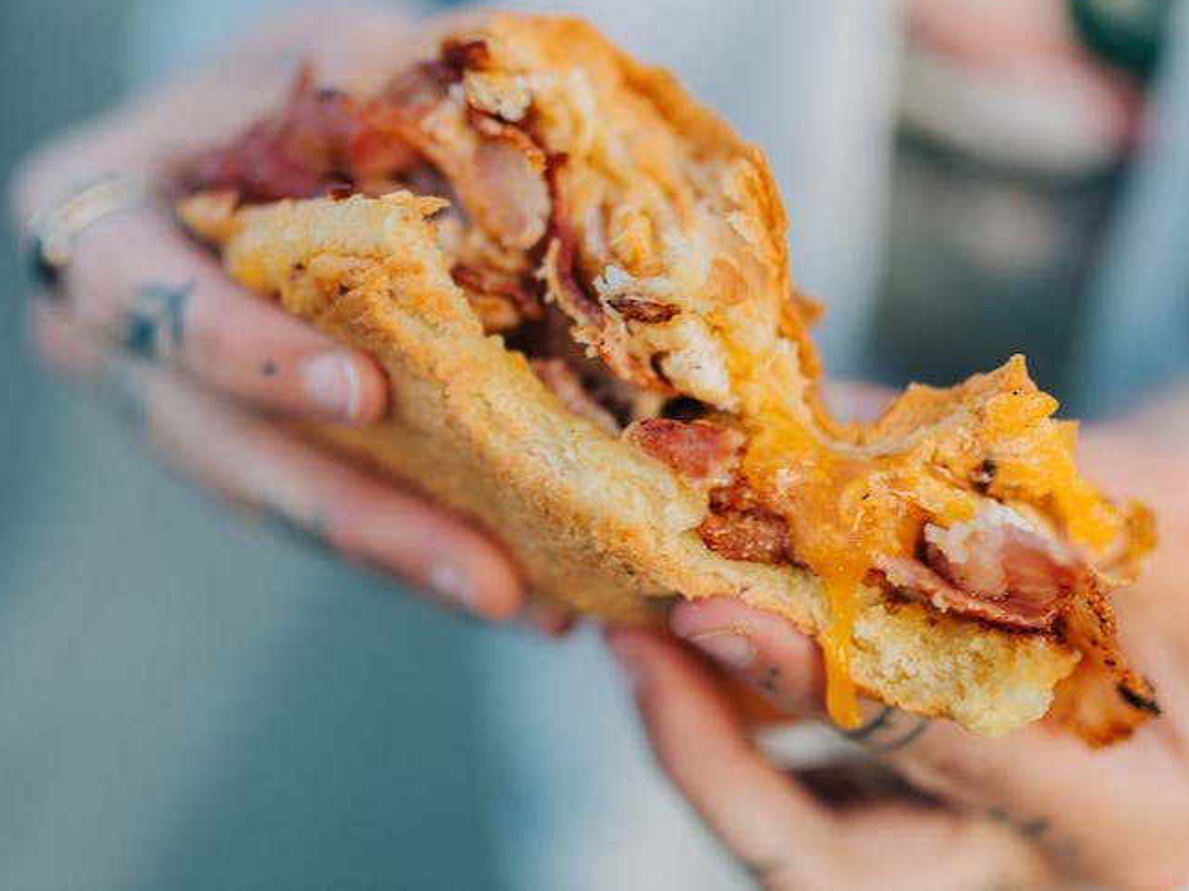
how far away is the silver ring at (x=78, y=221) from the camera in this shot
Roughly 261 millimeters from the viewpoint.

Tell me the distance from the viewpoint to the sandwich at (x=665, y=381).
Maybe 213 millimeters.

